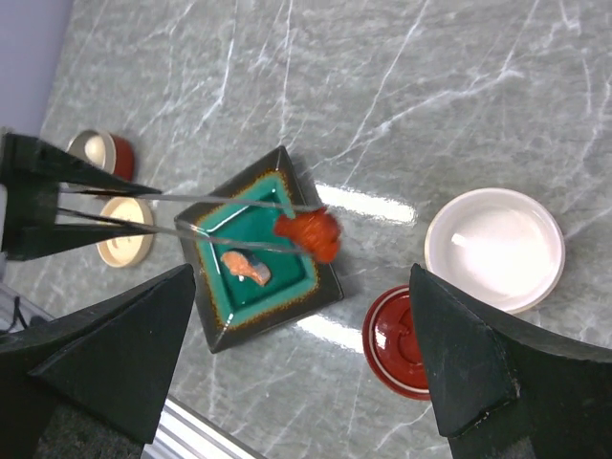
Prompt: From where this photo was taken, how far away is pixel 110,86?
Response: about 68.9 cm

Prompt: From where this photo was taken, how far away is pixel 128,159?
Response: about 62.6 cm

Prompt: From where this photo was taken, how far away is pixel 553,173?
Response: about 36.4 cm

